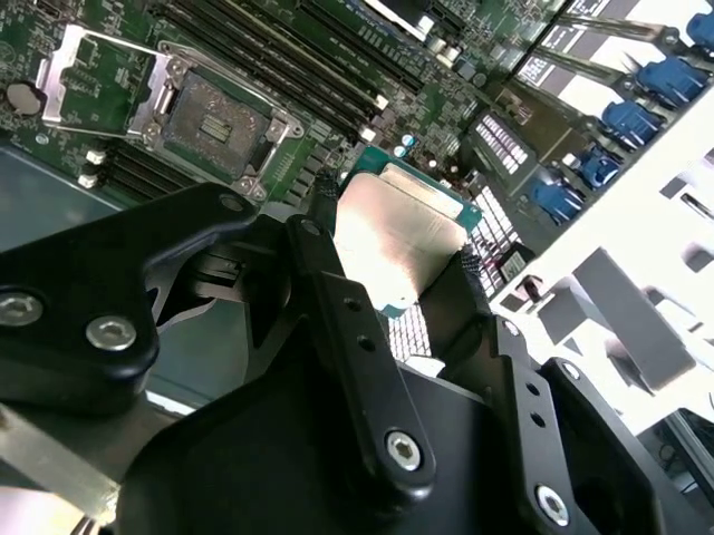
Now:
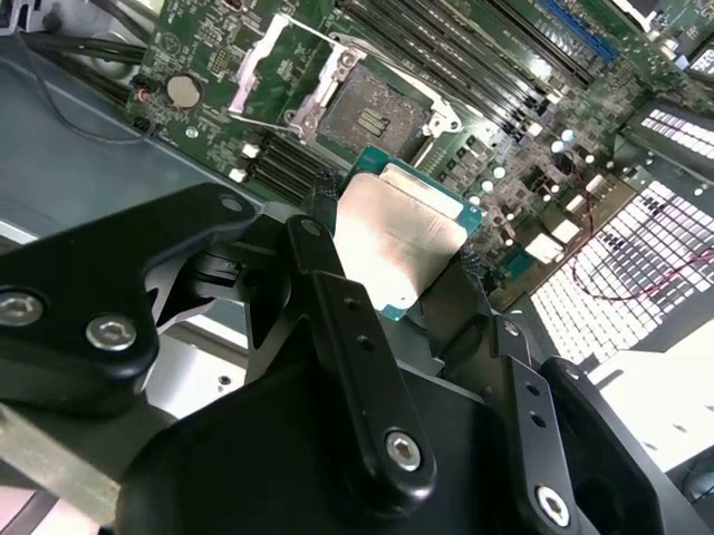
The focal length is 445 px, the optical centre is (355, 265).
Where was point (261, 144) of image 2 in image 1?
[106, 150]
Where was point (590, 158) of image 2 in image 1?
[433, 163]
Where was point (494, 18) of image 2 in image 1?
[318, 26]
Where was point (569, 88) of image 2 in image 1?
[404, 94]
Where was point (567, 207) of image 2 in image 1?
hidden
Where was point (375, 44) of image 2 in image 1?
[205, 51]
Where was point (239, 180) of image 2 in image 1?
[88, 186]
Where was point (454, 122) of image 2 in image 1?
[297, 127]
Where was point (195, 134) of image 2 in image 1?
[46, 140]
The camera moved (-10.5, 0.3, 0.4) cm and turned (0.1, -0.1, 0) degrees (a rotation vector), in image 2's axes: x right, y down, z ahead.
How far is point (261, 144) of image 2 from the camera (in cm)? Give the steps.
Same point in image 1: (106, 150)
Lens distortion: small
Corrected for the turn = (106, 150) rotated by (-0.1, 0.1, 0) degrees = (107, 151)
Parallax in x = 107 - 261 = -154 px
Pixels from centre = 107 - 355 = -248 px
Depth = (focal length * move right - pixels from centre * move ahead) / parallax = (445 * (-10.5) - (-248) * 0.4) / (-154) = (-4672.5 - (-99.2)) / (-154) = -4573.3 / (-154) = 29.7 cm
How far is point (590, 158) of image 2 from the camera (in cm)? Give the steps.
Same point in image 1: (433, 163)
Lens distortion: small
Corrected for the turn = (433, 163) rotated by (-0.1, 0.1, 0) degrees = (434, 164)
Parallax in x = 434 - 590 = -156 px
Pixels from centre = 434 - 355 = 79 px
Depth = (focal length * move right - pixels from centre * move ahead) / parallax = (445 * (-10.5) - 79 * 0.4) / (-156) = (-4672.5 - 31.6) / (-156) = -4704.1 / (-156) = 30.2 cm
